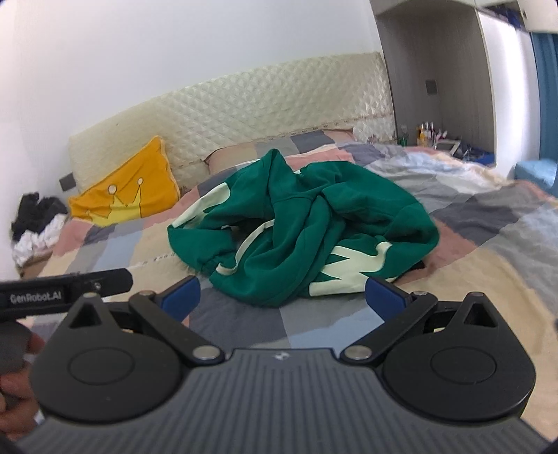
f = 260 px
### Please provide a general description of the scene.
The photo shows a bedroom with a patterned bed set against a pale, quilted headboard. Several items rest on or around the bed, including clothing and a bright yellow-orange item. Dark gripper parts occupy the lower part of the view.

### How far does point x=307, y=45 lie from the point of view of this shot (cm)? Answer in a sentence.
Point x=307, y=45 appears at a camera distance of 115.3cm.

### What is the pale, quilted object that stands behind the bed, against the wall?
It is the headboard of the bed.

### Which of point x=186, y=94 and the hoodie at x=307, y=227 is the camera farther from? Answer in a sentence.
Of point x=186, y=94 and the hoodie at x=307, y=227, the one farther from the camera is point x=186, y=94.

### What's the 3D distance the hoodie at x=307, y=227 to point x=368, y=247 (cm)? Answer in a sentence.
The distance from the hoodie at x=307, y=227 to point x=368, y=247 is 13.0cm.

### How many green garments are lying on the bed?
There is one green garment lying on the bed.

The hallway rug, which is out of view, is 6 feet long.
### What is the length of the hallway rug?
The hallway rug is 6 feet long.

